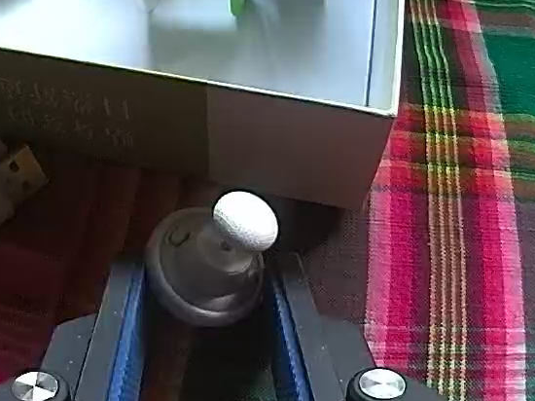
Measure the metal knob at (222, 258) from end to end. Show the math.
Physical size ≈ 2.4 cm
Edge pixels: (149, 239), (264, 270)
Size in pixels = sqrt((264 - 149)^2 + (270 - 239)^2) = 119 px
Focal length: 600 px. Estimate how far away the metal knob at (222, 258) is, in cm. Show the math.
Depth = focal length * physical size / size in pixels = 600 * 2.4 / 119 = 12.1 cm
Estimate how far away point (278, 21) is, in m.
0.178
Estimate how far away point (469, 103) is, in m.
0.159
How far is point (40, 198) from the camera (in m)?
0.144
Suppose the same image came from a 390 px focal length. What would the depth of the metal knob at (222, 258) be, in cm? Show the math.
Depth = focal length * physical size / size in pixels = 390 * 2.4 / 119 = 7.9 cm
